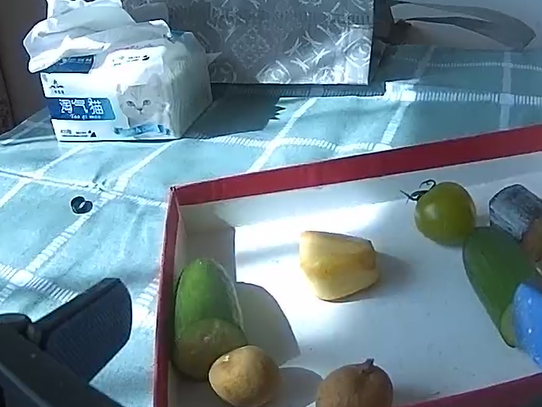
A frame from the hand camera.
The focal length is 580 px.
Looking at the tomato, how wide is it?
0.035 metres.
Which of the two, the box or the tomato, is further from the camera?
The box.
